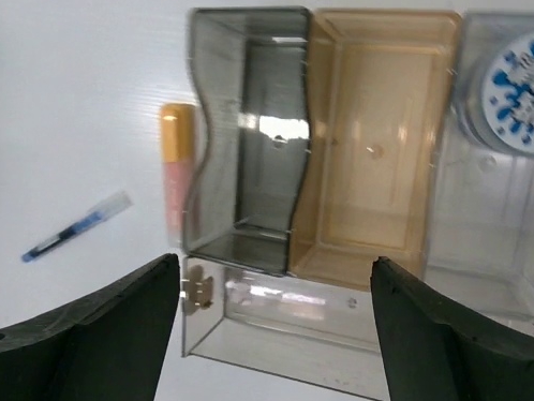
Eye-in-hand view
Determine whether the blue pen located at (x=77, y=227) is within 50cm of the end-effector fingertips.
yep
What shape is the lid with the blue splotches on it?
It is round.
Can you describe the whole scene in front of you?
I see several see-through plastic bins grouped together on a white surface, some clear, one smoky grey and one amber. A round container with a patterned lid sits at the right, and a couple of pen-like items lie to the left. Two dark gripper fingers reach in from the bottom of the view.
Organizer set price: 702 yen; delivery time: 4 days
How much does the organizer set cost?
702 yen
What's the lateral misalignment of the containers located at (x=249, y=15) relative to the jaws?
2.0cm left
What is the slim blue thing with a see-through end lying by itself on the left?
A pen or marker
